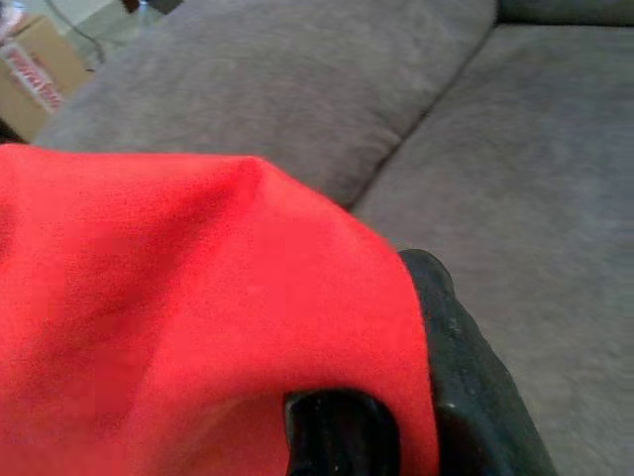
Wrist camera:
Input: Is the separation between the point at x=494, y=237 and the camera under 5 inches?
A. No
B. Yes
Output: A
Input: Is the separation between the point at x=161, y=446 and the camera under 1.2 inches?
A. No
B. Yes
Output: A
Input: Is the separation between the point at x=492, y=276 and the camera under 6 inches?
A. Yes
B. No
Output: B
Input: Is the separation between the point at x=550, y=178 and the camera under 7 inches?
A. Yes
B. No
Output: B
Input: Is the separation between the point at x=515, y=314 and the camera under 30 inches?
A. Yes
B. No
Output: A
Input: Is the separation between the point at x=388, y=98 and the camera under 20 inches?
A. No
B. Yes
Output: B
